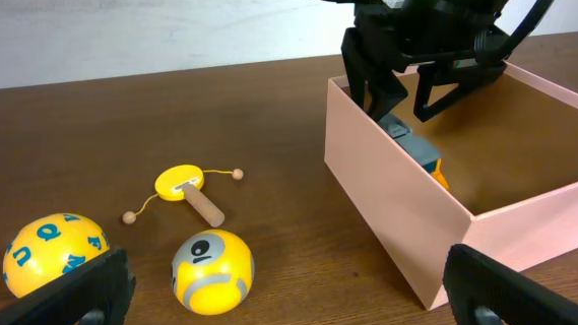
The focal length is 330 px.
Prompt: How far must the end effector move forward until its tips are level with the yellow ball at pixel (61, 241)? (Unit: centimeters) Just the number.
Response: 10.1

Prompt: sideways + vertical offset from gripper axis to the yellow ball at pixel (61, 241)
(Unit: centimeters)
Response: 15.7 to the left, 8.4 down

